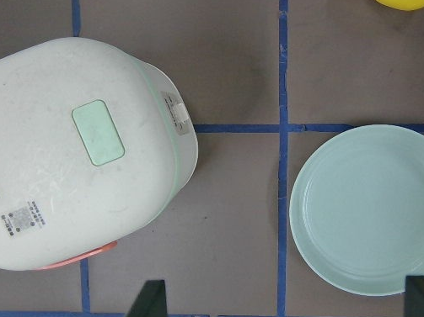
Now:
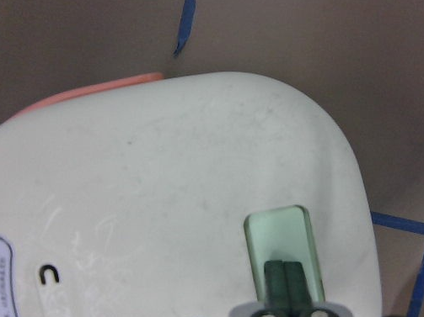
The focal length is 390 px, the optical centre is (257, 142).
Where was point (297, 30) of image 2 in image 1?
[154, 8]
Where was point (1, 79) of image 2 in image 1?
out of view
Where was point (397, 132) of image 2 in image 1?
[240, 64]
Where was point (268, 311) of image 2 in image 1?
on the gripper
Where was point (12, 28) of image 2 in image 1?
out of view
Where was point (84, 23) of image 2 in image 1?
[5, 35]
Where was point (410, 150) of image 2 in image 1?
[252, 75]
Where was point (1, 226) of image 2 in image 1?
out of view
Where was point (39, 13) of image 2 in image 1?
out of view
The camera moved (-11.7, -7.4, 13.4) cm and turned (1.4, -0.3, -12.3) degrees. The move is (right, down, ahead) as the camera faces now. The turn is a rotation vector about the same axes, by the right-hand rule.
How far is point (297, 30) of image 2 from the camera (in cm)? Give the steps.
Same point in image 1: (154, 8)
Lens distortion: small
With the camera's turn undone = (154, 8) rotated by (-1.4, 0.3, 12.3) degrees = (187, 0)
Shift in x = 187 − 297 = -110 px
Pixels from centre = 187 − 257 = -70 px
Depth = (focal length × move right − pixels from centre × move ahead) ÷ shift = (390 × (-11.7) − (-70) × 13.4) ÷ (-110) = (-4563 − (-938)) ÷ (-110) = -3625 ÷ (-110) = 33.0 cm
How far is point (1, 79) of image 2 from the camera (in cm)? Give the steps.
Same point in image 1: out of view, so can't triangulate
Estimated depth ≈ 34.5 cm
